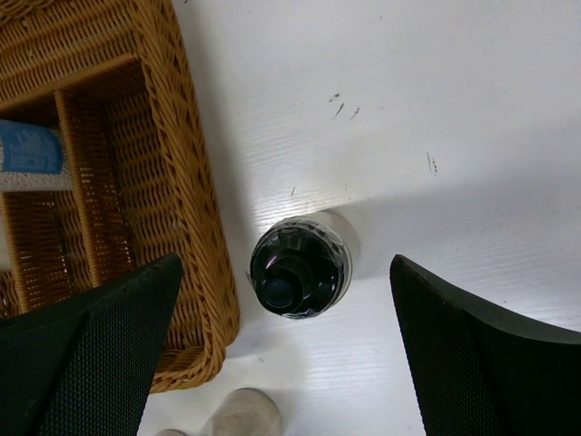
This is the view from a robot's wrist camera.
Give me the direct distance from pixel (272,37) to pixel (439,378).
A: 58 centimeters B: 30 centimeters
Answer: B
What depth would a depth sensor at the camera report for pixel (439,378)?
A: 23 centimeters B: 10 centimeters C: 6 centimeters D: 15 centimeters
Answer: B
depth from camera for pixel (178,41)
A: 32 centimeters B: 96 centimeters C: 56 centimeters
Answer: A
